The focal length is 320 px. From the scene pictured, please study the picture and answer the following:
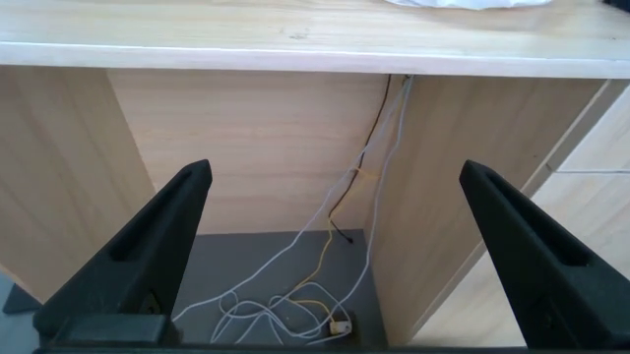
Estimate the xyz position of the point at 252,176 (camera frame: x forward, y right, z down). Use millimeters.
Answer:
(1039, -189, -40)

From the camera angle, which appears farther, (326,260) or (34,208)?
(326,260)

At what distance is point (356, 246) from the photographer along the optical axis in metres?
1.222

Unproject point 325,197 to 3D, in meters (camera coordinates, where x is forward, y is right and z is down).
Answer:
(1.134, 0.046, 0.029)

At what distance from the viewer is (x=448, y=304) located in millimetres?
710

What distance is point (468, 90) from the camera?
0.584 m

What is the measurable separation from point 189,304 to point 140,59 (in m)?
0.959

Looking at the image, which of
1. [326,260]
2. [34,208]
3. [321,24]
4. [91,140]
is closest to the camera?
[321,24]

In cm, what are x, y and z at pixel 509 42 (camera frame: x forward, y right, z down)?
(32.1, 19.8, -14.8)

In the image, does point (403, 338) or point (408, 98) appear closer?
point (408, 98)

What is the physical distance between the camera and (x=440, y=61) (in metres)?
0.304

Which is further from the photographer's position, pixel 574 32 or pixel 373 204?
pixel 373 204

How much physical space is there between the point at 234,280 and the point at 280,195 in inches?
13.01

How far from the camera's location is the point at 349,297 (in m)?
1.111

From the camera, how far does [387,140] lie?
941 millimetres

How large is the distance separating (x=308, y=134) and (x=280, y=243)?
0.468 meters

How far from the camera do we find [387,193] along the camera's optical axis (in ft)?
3.254

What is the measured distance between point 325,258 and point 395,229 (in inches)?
13.29

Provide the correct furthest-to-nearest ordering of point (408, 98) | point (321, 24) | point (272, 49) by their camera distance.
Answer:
point (408, 98)
point (321, 24)
point (272, 49)

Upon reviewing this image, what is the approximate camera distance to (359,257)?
1199 millimetres

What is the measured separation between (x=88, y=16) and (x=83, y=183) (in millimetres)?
464

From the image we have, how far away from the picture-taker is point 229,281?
3.660 feet

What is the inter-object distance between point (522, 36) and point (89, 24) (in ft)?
1.386
